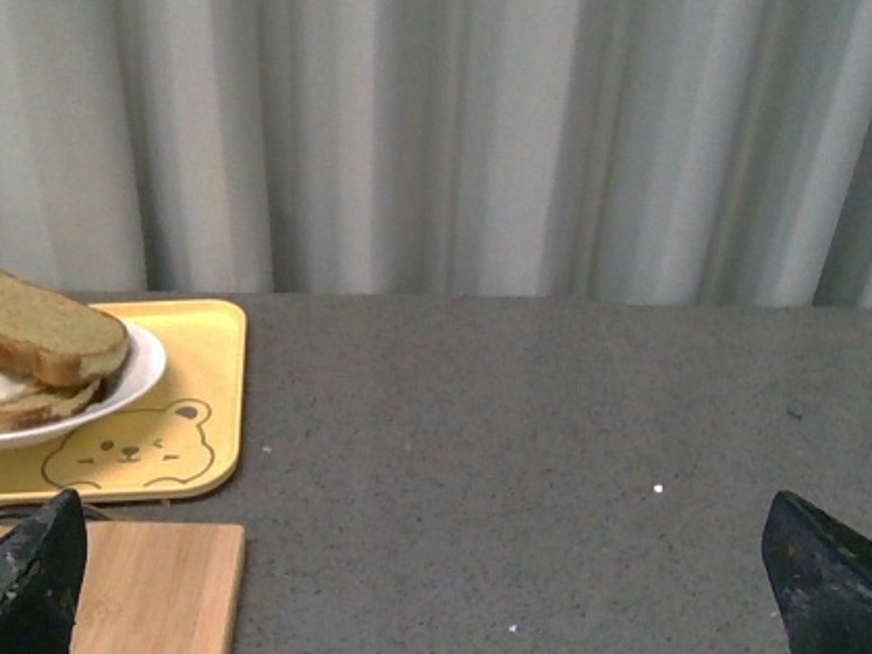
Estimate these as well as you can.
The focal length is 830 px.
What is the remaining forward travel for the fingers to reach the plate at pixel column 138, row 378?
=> 36.3 centimeters
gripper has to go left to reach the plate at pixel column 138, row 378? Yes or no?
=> Yes
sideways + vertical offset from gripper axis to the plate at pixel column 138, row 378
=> 13.8 centimeters left; 22.2 centimeters down
